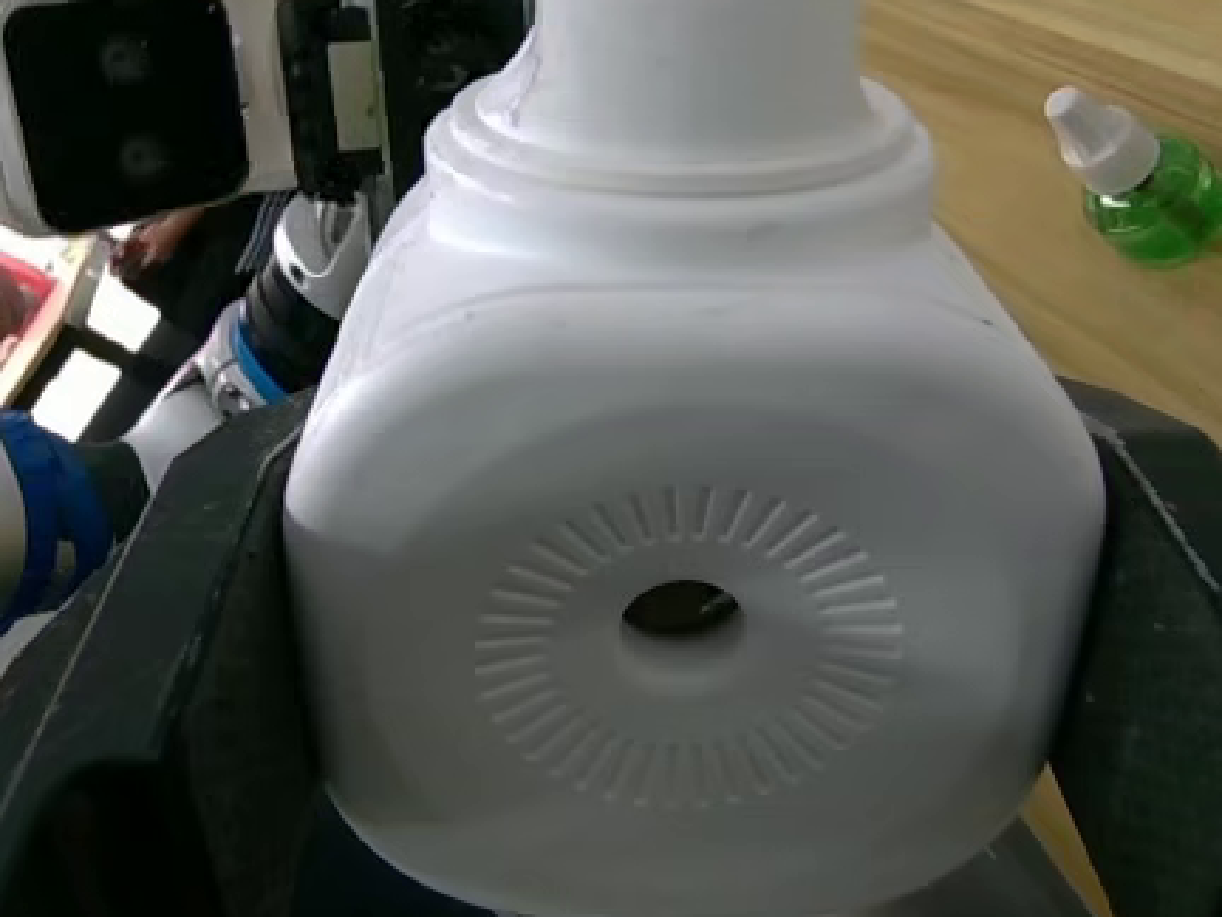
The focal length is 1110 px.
length the white cap at (1110, 148) please
Answer in a sentence.
I'd put the white cap at (1110, 148) at 0.046 m.
Could you estimate how far the small green bottle is from the camera? Answer in a sentence.
The small green bottle sits about 0.398 m away.
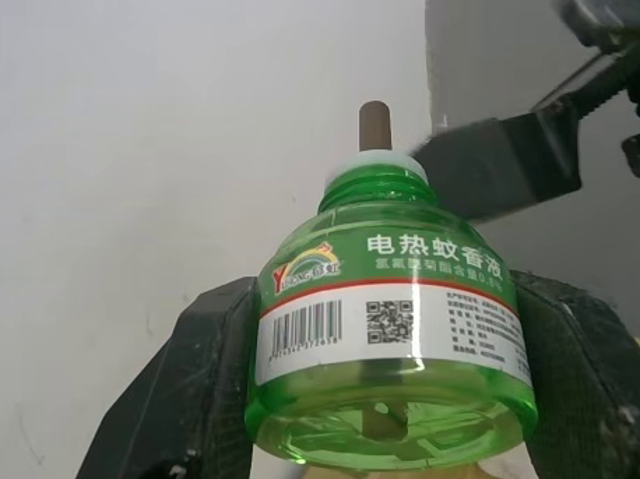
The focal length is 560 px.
length the green liquid bottle please
Answer in a sentence.
I'd put the green liquid bottle at 0.056 m.
Could you estimate how far the green liquid bottle is from the camera? Answer in a sentence.
The green liquid bottle sits about 0.066 m away.
